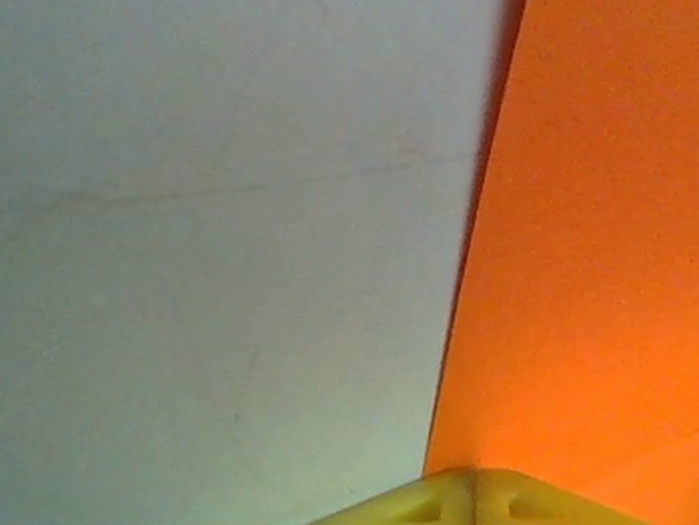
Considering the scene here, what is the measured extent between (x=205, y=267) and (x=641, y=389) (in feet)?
0.25

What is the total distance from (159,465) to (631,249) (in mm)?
62

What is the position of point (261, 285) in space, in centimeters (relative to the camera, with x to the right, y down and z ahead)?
(-0.7, 0.2, 6.4)

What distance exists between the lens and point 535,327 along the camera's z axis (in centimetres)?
9.0

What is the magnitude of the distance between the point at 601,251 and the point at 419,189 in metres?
0.03

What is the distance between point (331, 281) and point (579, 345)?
43 mm

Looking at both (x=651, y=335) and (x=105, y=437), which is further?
(x=651, y=335)

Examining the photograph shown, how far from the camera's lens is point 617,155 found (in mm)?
87

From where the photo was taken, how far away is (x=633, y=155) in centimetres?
8.9

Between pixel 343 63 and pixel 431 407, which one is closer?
pixel 343 63

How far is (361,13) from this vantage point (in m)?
0.06

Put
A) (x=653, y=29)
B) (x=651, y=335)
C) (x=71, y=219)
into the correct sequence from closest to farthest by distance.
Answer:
1. (x=71, y=219)
2. (x=653, y=29)
3. (x=651, y=335)

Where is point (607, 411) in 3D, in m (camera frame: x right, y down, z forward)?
(0.036, 0.021, 0.108)

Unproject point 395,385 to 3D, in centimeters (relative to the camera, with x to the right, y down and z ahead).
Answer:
(0.5, 1.2, 7.9)

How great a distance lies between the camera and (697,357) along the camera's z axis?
4.81 inches

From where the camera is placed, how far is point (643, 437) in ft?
0.39

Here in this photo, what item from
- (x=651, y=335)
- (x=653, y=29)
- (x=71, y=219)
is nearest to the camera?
(x=71, y=219)

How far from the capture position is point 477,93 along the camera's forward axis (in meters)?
0.07

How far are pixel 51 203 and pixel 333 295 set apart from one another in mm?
25

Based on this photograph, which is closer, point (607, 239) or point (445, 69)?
point (445, 69)

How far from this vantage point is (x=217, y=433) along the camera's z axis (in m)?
0.07

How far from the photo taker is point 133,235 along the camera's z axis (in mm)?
55
